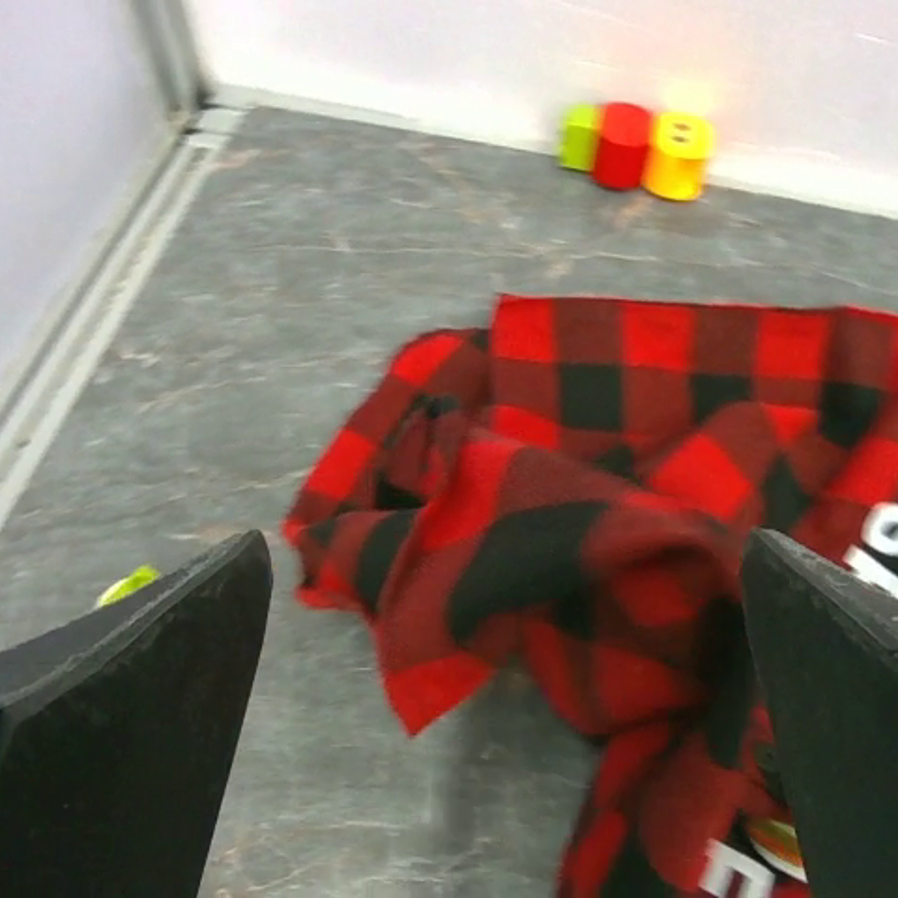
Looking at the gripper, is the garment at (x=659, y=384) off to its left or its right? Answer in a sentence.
Relative to the gripper, the garment at (x=659, y=384) is on the right.
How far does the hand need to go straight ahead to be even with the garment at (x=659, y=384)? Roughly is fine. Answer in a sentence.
The approach-axis offset between the TCP and the garment at (x=659, y=384) is 23 centimetres.
